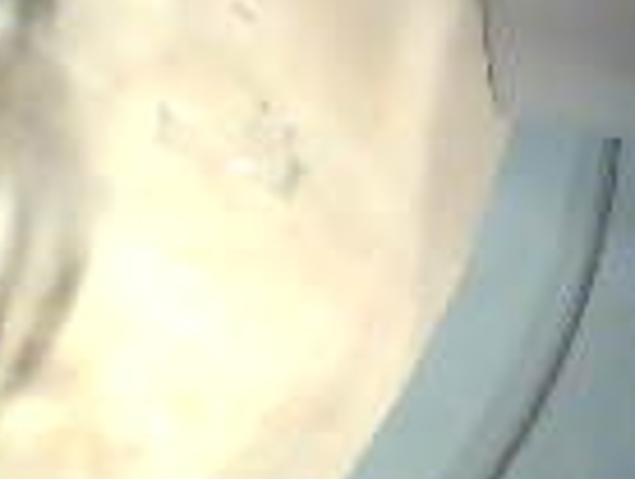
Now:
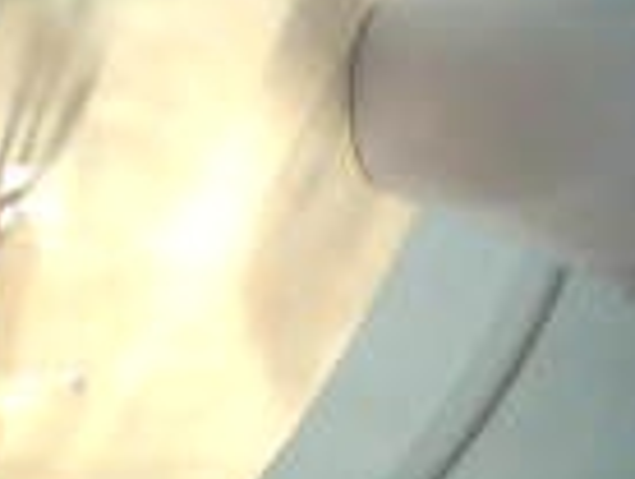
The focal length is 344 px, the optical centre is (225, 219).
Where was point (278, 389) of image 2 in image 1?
[408, 331]
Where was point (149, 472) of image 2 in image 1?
[282, 435]
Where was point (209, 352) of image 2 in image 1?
[392, 231]
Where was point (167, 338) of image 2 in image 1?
[376, 181]
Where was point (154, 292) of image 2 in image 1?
[383, 103]
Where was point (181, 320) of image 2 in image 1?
[389, 162]
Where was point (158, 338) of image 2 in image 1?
[370, 176]
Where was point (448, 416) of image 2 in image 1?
[487, 432]
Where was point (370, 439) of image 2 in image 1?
[402, 466]
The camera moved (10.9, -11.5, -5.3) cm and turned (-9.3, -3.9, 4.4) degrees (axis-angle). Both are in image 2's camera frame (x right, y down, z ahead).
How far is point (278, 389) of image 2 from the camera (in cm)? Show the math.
In image 1: (408, 331)
Lens distortion: too large to triangulate
Depth by eye ≈ 28.4 cm
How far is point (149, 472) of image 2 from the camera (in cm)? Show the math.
In image 1: (282, 435)
Lens distortion: too large to triangulate
Depth by eye ≈ 23.0 cm
